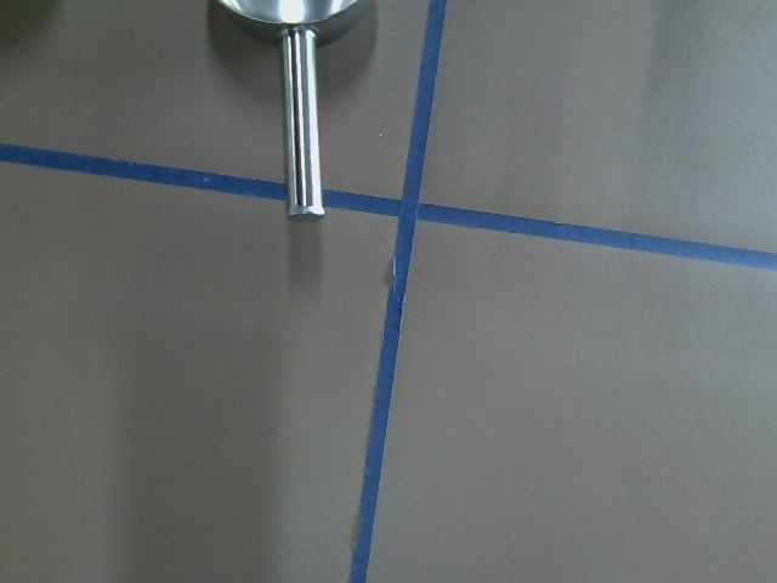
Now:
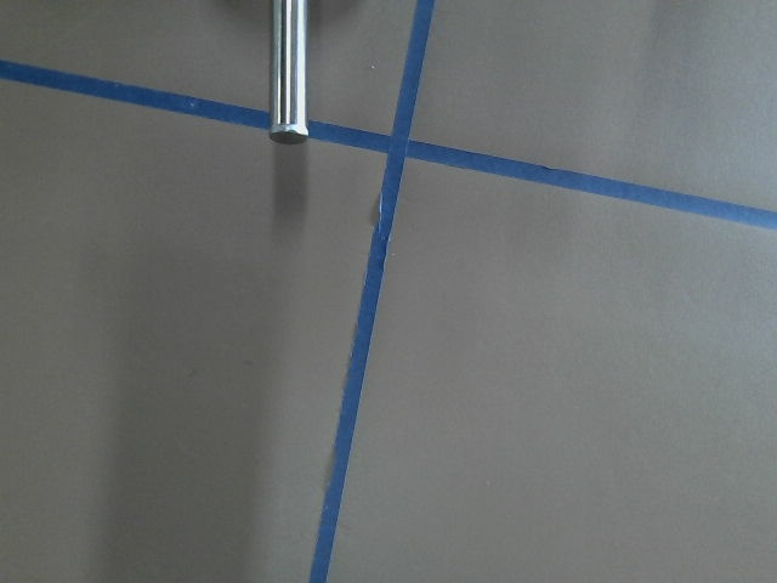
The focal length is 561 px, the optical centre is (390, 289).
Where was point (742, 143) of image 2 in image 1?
[742, 189]
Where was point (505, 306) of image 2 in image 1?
[521, 360]
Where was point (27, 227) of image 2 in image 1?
[48, 308]
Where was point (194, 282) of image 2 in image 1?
[215, 352]
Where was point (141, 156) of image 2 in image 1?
[158, 232]
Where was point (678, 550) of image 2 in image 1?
out of view
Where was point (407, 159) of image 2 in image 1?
[418, 222]
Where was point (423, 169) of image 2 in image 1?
[434, 230]
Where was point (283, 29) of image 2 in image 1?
[295, 112]
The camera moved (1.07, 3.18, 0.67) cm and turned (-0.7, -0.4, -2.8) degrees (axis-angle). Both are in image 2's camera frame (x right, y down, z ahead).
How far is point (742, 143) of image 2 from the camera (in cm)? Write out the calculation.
Same point in image 1: (742, 189)
Lens distortion: small
With the camera's turn undone = (742, 189) rotated by (0.7, 0.4, 2.8) degrees = (753, 199)
Parallax in y = 199 - 143 = 56 px
Pixels from centre = 199 - 289 = -90 px
Depth = (focal length × move down - pixels from centre × move ahead) / parallax = (561 × 3.18 - (-90) × 0.67) / 56 = (1783.98 - (-60.3)) / 56 = 1844.28 / 56 = 32.9 cm
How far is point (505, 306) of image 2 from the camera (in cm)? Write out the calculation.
Same point in image 1: (521, 360)
Lens distortion: small
With the camera's turn undone = (521, 360) rotated by (0.7, 0.4, 2.8) degrees = (521, 360)
Parallax in y = 360 - 306 = 54 px
Pixels from centre = 360 - 289 = 71 px
Depth = (focal length × move down - pixels from centre × move ahead) / parallax = (561 × 3.18 - 71 × 0.67) / 54 = (1783.98 - 47.57) / 54 = 1736.41 / 54 = 32.2 cm
